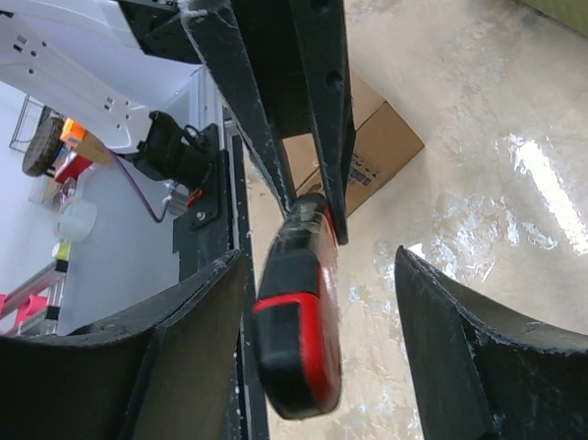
**The box @ column 387, row 144 to the right of the gripper?**
yep

**To move the box @ column 387, row 144 onto the spot where the black-and-red cutter @ column 296, row 312 is, which way and how far in camera left/right, up/down and forward/back? Report lengths in centimetres.**
left: 7.3 cm, down: 9.2 cm and back: 30.6 cm

